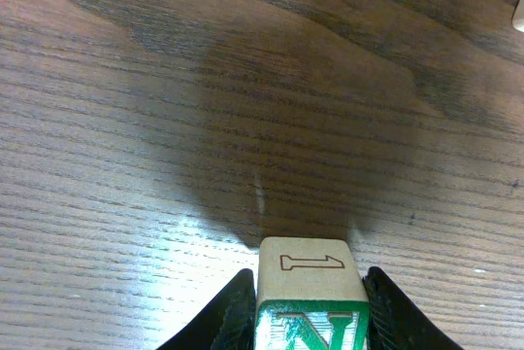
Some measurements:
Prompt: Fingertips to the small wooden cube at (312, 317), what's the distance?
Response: 19 mm away.

